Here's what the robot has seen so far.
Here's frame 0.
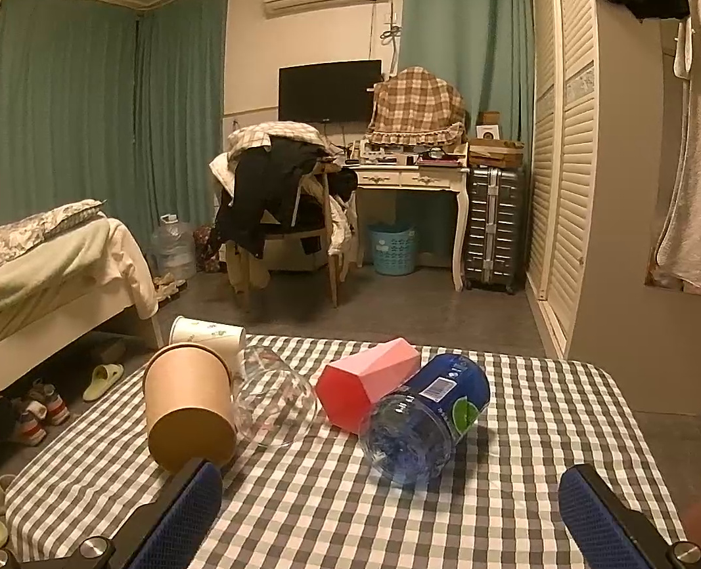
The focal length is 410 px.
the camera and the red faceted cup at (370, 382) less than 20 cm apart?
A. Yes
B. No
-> B
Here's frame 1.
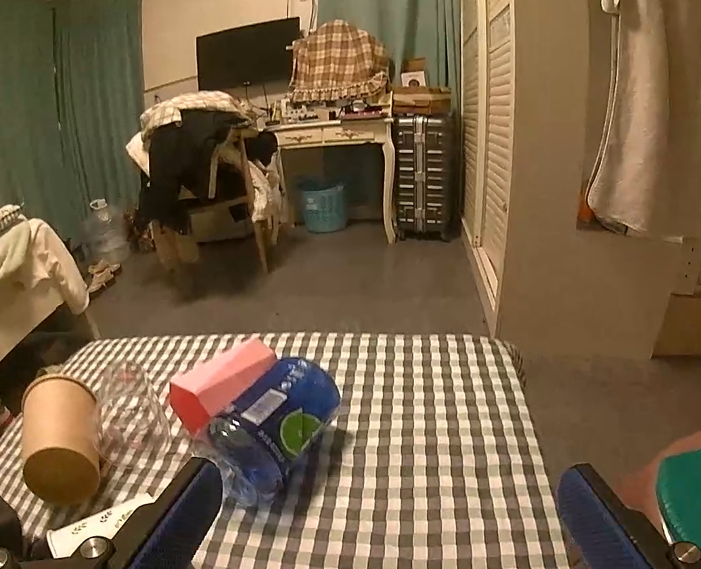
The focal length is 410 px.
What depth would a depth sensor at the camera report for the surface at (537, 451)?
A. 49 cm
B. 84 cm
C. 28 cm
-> C
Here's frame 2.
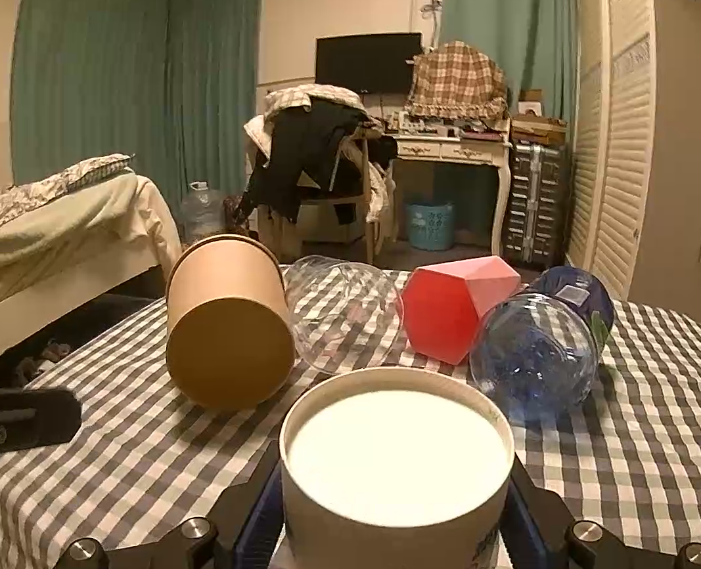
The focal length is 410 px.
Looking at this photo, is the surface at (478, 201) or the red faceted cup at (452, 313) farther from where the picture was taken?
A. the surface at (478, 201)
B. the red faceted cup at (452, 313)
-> A
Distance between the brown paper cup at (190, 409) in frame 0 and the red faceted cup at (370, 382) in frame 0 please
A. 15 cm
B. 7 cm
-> A
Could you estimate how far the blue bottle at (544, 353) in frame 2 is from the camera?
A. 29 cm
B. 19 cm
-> B
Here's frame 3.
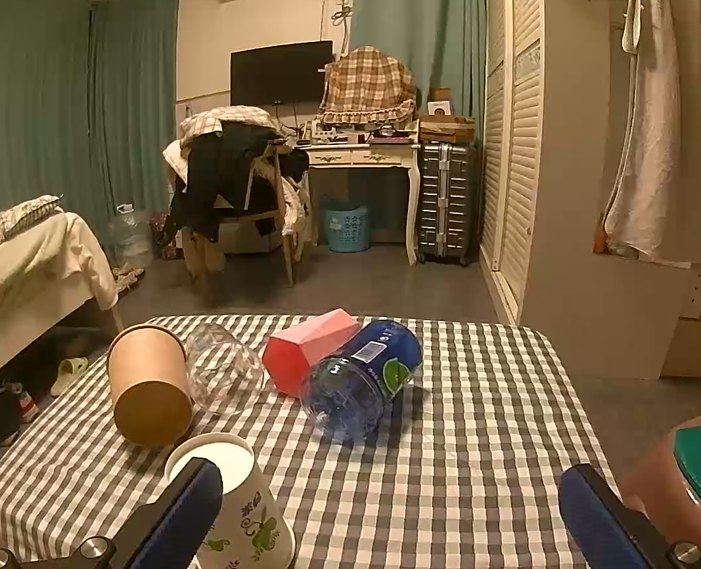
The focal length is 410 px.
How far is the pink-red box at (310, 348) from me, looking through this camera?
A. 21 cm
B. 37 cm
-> B
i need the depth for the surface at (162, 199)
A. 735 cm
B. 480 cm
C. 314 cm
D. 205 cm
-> C
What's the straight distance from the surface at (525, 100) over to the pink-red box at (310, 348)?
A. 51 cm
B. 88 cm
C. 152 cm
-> C
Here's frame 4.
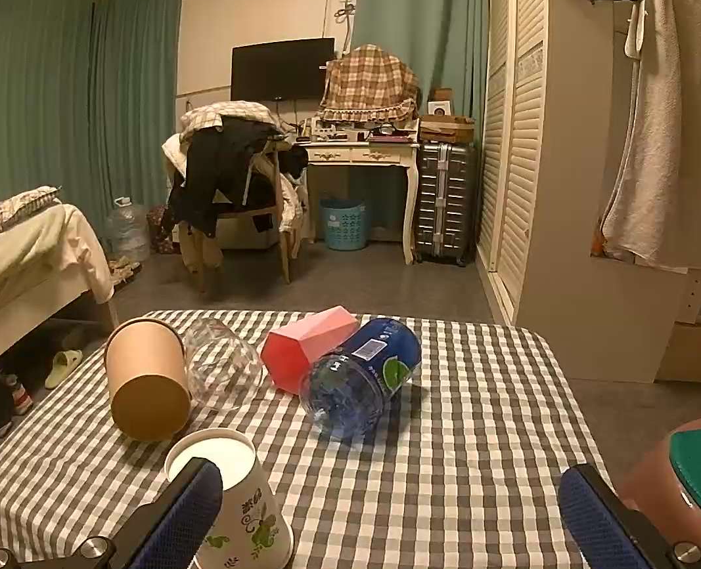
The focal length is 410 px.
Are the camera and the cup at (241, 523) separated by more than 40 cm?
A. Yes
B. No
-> B
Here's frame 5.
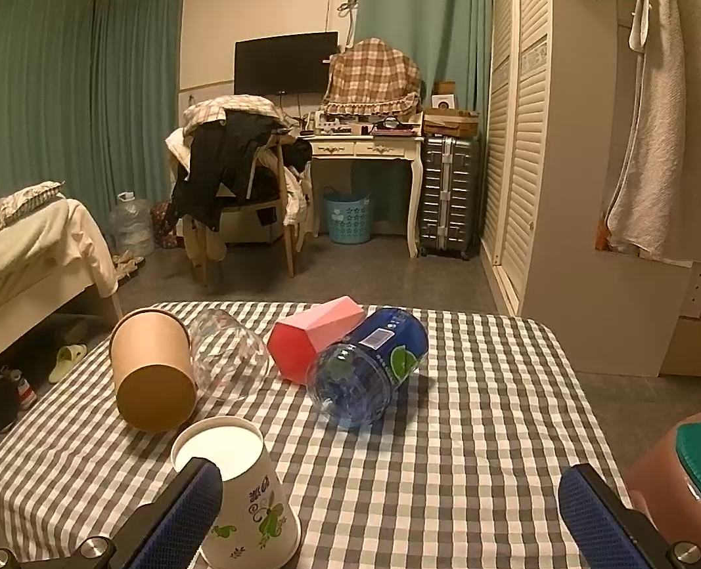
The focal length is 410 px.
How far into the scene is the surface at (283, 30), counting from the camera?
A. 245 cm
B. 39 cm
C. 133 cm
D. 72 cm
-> A
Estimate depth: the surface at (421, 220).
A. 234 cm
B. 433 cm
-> A
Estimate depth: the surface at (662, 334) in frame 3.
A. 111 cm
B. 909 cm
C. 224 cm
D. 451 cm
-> A
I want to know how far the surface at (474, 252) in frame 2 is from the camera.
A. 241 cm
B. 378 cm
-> A
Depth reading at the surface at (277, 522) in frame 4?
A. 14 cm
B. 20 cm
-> B
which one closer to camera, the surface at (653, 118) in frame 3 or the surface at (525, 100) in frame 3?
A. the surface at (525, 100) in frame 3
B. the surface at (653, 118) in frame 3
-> B
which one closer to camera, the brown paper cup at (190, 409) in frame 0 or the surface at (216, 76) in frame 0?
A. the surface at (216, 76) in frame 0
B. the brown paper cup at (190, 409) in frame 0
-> B
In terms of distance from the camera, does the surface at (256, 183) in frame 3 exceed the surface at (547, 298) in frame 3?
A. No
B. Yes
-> B
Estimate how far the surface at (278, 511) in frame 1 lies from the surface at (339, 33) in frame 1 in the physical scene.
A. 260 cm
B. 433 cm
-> A
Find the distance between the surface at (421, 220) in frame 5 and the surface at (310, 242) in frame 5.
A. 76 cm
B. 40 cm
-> A
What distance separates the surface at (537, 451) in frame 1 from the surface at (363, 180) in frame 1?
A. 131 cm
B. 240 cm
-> B
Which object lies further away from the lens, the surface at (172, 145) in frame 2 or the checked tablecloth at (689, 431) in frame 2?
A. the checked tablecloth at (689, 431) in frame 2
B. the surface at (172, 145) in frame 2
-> B
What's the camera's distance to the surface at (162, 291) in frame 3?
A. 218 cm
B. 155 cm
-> A
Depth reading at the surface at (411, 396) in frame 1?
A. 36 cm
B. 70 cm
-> A
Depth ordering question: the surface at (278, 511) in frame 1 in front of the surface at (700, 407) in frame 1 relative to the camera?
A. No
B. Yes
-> B
